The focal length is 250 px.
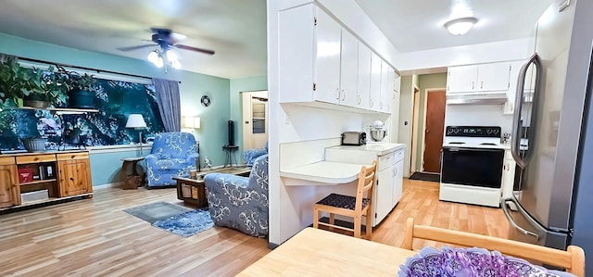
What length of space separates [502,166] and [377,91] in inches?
79.5

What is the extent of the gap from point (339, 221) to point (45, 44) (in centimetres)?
508

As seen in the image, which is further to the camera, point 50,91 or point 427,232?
point 50,91

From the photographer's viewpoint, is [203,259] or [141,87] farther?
[141,87]

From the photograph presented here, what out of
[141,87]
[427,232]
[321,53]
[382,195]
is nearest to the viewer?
[427,232]

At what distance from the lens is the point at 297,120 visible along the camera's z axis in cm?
247

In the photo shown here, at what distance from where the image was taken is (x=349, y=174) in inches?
86.6

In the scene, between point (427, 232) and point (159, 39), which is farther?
point (159, 39)

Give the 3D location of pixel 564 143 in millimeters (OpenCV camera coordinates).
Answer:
(1198, 21, 1138)

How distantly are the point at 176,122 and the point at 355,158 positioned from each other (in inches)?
173

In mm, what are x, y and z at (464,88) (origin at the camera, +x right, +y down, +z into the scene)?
(2645, -787, 4008)

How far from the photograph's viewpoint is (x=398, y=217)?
10.5 feet

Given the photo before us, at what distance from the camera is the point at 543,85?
53.8 inches

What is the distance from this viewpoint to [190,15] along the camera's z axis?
2877 mm

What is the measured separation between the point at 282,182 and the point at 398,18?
2310 mm

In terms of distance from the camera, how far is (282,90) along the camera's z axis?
2209 mm

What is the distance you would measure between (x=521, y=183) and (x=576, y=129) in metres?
0.65

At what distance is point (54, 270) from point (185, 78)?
4.54 metres

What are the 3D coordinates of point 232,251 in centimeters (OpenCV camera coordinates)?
(-59, 104, 235)

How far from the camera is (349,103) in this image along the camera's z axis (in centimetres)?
270

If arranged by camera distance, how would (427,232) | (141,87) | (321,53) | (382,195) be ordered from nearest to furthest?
(427,232), (321,53), (382,195), (141,87)

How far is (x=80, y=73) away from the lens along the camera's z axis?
429 cm

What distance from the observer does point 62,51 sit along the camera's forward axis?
4094 mm
